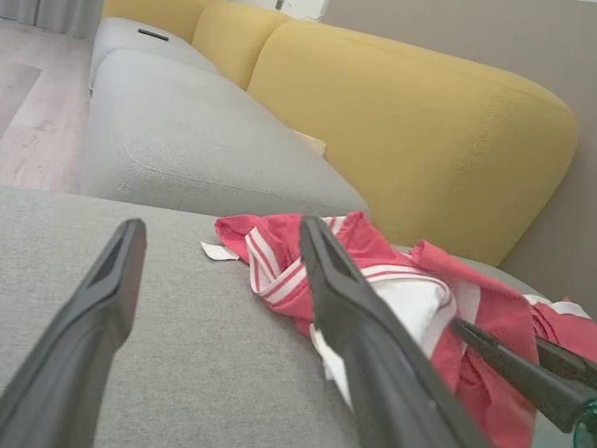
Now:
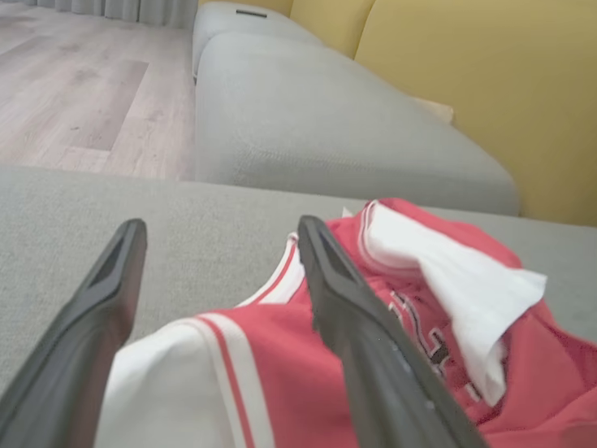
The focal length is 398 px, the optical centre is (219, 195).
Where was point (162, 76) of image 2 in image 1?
[55, 84]
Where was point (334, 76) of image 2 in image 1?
[224, 103]
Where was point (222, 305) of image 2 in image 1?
hidden
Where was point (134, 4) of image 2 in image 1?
[32, 7]
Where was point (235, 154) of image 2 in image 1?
[119, 170]
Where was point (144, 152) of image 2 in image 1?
[29, 162]
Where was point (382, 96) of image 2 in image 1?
[265, 126]
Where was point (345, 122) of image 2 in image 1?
[229, 147]
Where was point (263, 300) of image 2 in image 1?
hidden
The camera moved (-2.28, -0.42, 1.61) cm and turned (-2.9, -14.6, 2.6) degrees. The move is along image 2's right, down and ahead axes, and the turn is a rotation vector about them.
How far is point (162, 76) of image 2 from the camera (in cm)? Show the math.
Same point in image 1: (55, 84)
Lens distortion: small
With the camera's turn undone = (55, 84) rotated by (2.9, 14.6, -2.6) degrees = (158, 75)
Shift in x = 158 - 162 = -4 px, too small to triangulate
Depth by eye ≈ 209.5 cm
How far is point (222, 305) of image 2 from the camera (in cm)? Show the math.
Same point in image 1: hidden, so can't triangulate
Depth by eye ≈ 26.9 cm
